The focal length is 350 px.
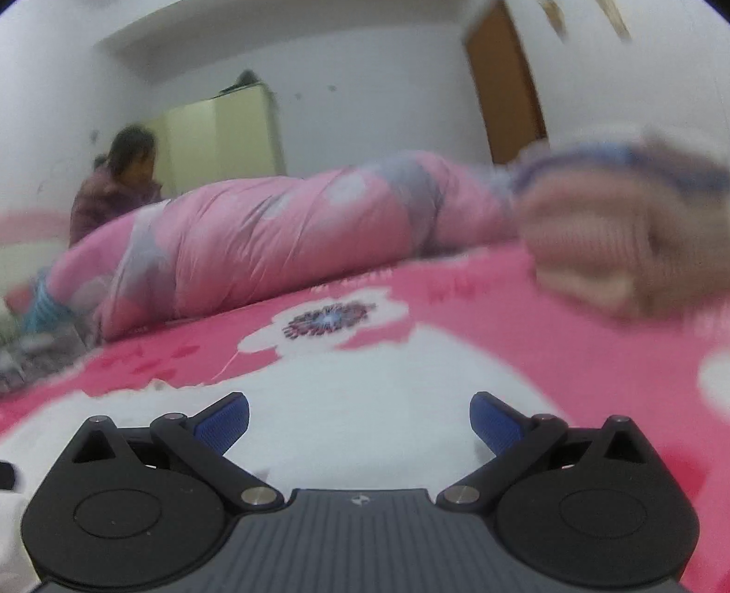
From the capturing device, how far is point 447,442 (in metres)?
0.154

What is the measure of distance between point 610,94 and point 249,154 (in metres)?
2.042

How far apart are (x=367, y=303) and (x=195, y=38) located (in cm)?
298.6

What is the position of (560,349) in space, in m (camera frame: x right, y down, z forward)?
(0.168, 0.043, 0.263)

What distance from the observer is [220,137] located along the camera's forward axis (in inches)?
76.88

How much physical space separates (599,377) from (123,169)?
4.231 ft

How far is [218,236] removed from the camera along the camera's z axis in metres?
0.627

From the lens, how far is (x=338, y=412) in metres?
0.207

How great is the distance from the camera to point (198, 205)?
2.214 feet

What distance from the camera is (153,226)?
627 millimetres

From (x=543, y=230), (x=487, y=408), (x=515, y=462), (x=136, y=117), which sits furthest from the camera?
(x=136, y=117)

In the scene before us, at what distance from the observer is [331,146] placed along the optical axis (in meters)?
2.384

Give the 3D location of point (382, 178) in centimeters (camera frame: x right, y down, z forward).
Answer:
(3.9, -26.1, 73.7)

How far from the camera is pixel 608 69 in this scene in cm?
96.0

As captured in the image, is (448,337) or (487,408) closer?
(487,408)

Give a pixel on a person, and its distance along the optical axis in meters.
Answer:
(117, 189), 0.885 meters

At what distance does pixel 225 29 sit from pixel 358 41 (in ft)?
3.620

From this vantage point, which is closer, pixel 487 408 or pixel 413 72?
pixel 487 408
